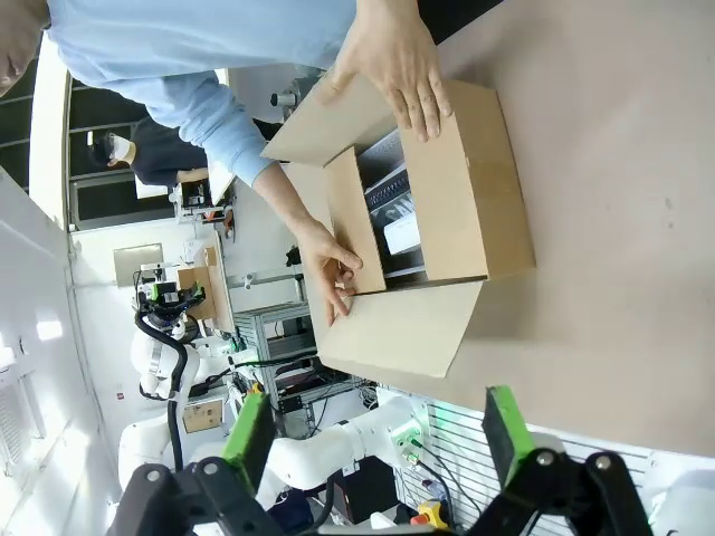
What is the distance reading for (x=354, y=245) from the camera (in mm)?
641

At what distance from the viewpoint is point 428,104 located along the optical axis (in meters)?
0.38

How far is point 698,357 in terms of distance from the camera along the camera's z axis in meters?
0.31

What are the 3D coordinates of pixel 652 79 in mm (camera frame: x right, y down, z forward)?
(309, -206, 297)

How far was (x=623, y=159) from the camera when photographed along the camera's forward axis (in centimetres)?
35.6

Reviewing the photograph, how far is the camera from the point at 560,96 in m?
0.40

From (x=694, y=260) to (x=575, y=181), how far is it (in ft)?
0.55

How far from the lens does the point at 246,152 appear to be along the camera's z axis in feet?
2.07

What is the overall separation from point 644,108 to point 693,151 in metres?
0.07

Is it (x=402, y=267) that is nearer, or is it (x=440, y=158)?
(x=440, y=158)

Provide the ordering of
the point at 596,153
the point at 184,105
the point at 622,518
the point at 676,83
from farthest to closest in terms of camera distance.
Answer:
the point at 184,105 → the point at 596,153 → the point at 676,83 → the point at 622,518

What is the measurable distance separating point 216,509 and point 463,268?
1.280ft

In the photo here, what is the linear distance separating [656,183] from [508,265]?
192 millimetres

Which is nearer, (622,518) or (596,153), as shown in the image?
(622,518)

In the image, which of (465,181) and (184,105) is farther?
(184,105)

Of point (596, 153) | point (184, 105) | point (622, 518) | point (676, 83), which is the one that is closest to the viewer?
point (622, 518)

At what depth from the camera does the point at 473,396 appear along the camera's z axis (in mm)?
607

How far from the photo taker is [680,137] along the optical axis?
0.29 meters

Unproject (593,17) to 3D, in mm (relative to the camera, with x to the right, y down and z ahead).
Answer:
(271, -295, 328)

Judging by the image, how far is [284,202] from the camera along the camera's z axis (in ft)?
2.12

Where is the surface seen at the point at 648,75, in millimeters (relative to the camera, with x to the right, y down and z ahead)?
(306, -212, 300)

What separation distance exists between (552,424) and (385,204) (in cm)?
41.3

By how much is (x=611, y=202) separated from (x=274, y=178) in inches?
19.45
